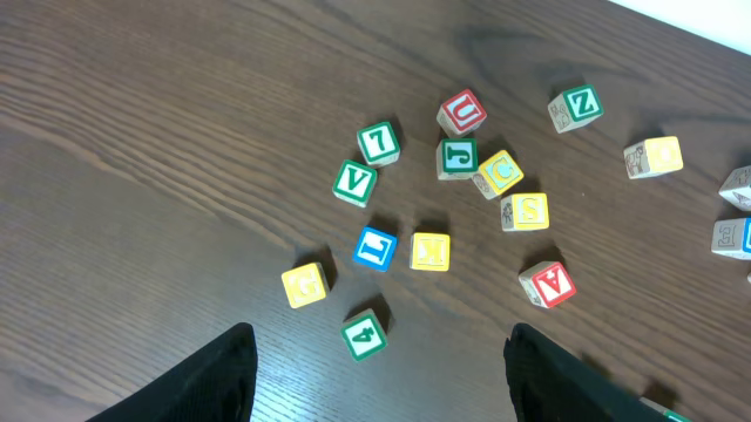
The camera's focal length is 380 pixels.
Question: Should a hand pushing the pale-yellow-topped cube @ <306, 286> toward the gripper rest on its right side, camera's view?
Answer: No

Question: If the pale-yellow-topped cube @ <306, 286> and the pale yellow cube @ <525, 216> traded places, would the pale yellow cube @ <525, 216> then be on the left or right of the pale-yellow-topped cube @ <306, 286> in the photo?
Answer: Left

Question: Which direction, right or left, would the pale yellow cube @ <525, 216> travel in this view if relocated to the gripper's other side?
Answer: Left

